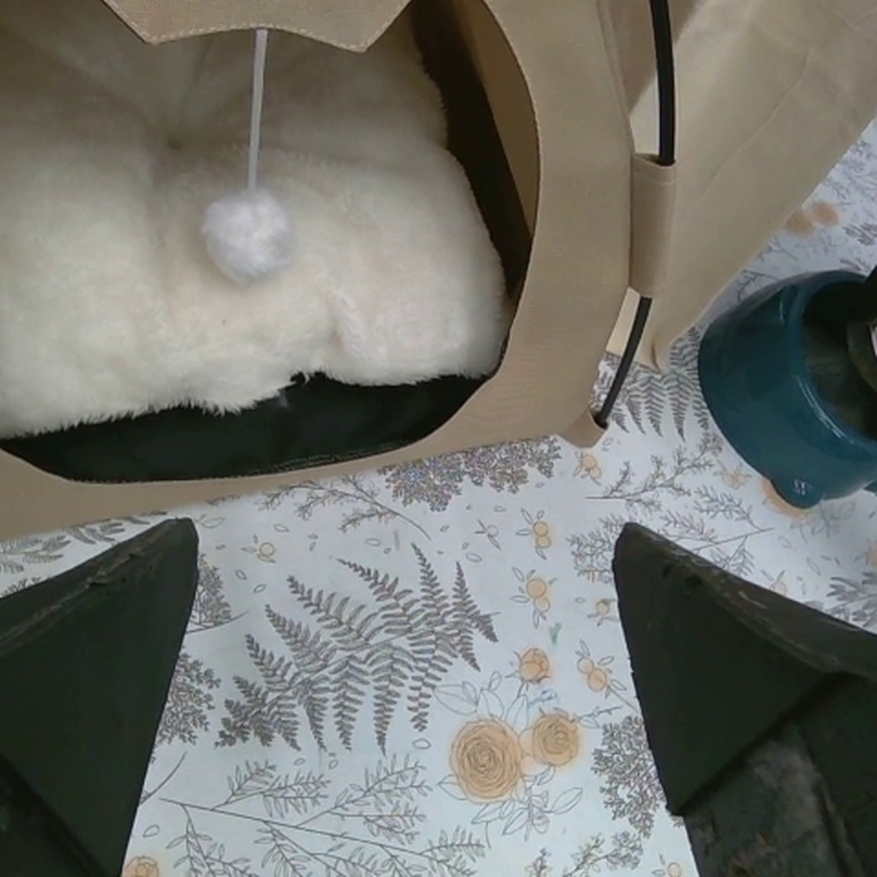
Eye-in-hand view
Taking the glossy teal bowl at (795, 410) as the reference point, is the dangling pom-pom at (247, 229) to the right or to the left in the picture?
left
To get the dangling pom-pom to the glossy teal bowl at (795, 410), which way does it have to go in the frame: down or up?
down
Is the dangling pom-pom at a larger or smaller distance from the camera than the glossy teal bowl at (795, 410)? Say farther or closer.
closer
